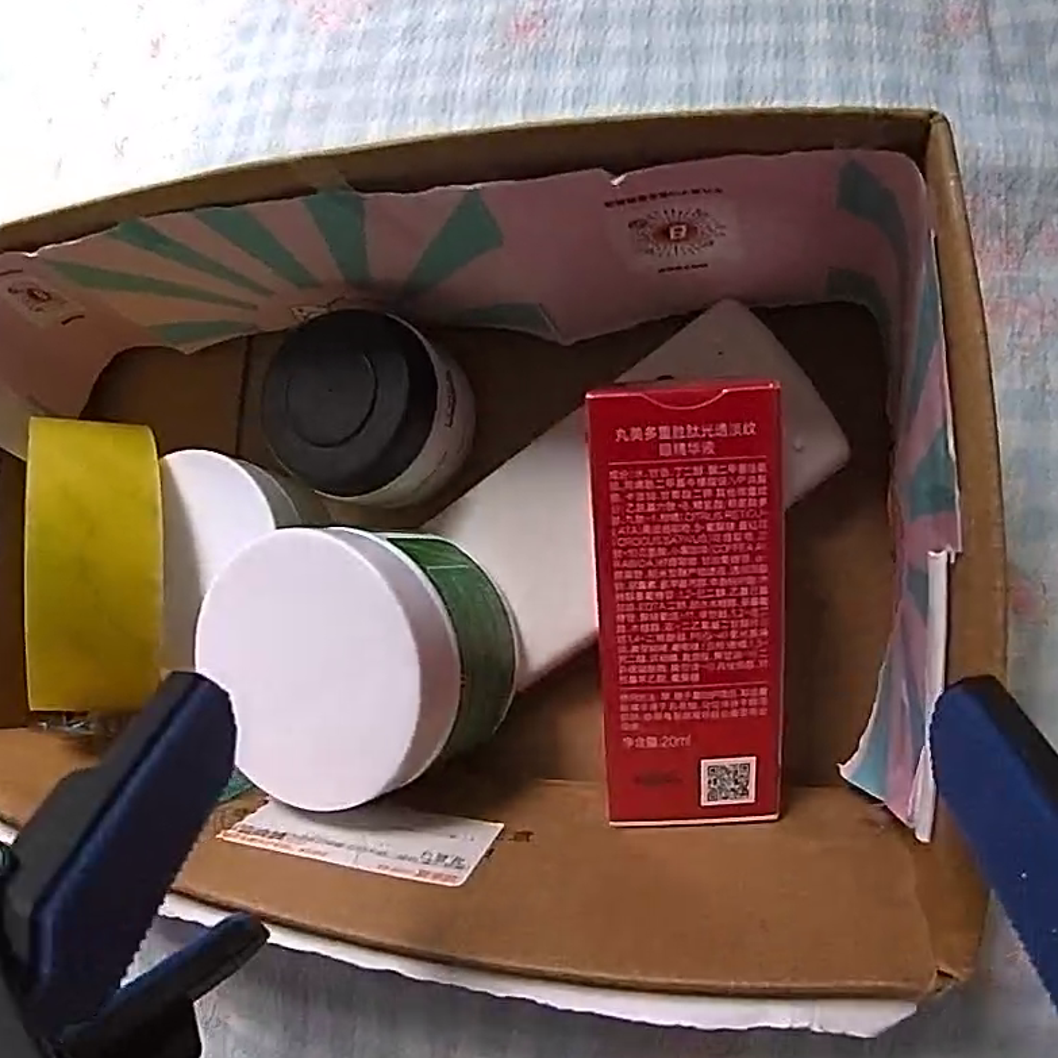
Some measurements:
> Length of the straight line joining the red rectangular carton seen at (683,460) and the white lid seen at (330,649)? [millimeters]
Around 91 millimeters
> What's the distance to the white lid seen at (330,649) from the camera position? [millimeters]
Around 181 millimeters
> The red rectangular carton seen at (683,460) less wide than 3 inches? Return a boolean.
True
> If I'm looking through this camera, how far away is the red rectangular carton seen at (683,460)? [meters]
Around 0.175 meters
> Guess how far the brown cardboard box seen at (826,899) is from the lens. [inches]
Around 5.8 inches
